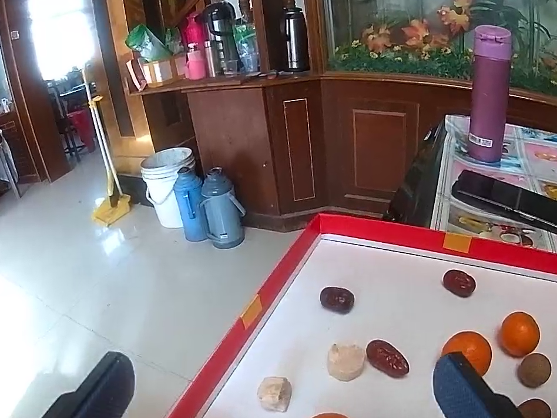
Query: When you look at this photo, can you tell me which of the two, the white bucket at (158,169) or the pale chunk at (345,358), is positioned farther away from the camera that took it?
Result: My answer is the white bucket.
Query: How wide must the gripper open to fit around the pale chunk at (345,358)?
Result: Roughly 2.4 cm.
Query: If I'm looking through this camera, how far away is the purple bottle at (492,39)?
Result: The depth is 39.9 cm.
